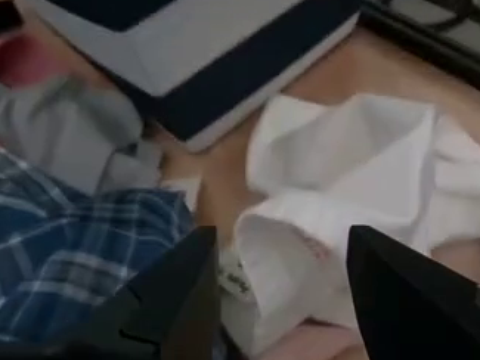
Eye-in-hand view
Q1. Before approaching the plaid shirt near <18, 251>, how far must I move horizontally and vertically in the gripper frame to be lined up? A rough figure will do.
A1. The gripper should go 13 cm to the left and 8 cm down.

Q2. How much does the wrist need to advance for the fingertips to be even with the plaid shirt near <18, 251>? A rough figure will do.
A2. Close to 12 cm.

